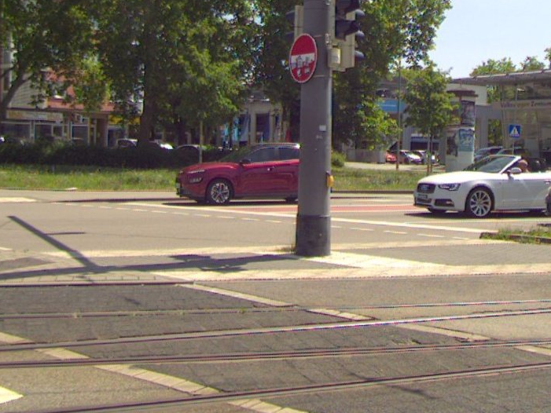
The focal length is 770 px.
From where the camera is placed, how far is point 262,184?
20.2 m

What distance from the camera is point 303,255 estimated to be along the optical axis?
933 centimetres

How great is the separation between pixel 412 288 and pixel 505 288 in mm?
971

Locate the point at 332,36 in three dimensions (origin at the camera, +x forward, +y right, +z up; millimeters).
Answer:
(9853, 732, 2113)

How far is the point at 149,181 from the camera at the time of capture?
23.7 metres

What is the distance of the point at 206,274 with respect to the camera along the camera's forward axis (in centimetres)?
816

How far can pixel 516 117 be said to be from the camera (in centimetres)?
4472

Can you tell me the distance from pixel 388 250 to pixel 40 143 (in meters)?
33.5

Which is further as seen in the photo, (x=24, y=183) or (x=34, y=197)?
(x=24, y=183)

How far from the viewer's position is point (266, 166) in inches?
791

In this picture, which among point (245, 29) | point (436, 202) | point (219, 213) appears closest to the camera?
point (219, 213)

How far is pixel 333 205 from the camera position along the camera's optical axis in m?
17.5

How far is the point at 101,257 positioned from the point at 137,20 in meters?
35.1

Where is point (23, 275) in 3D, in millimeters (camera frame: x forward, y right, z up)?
(7650, -2454, -633)

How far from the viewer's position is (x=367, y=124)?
43394mm

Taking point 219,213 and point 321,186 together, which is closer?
point 321,186

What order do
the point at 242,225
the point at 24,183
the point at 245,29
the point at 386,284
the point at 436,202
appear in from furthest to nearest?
the point at 245,29 → the point at 24,183 → the point at 436,202 → the point at 242,225 → the point at 386,284

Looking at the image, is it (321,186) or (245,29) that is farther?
(245,29)

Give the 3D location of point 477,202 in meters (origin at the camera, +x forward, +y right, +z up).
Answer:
(16.40, 4.30, 0.09)

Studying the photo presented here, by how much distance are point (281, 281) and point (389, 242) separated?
3218mm

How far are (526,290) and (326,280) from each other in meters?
2.03

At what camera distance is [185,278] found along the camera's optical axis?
307 inches

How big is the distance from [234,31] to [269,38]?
4073mm
